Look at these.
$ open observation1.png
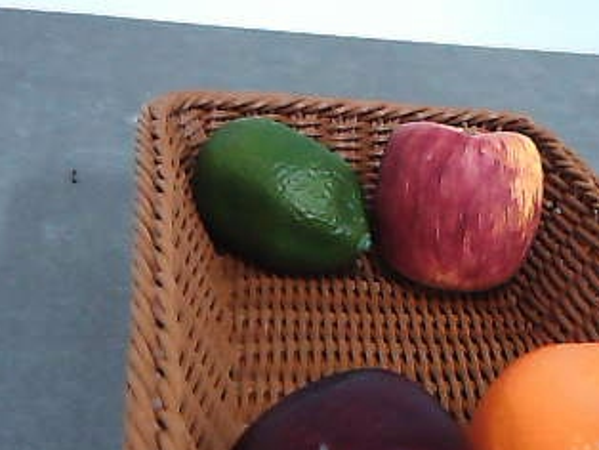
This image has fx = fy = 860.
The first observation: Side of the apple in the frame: right.
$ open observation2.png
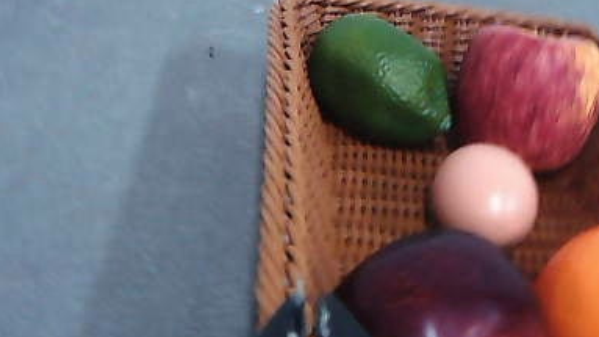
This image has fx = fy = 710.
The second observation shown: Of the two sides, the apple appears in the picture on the right.
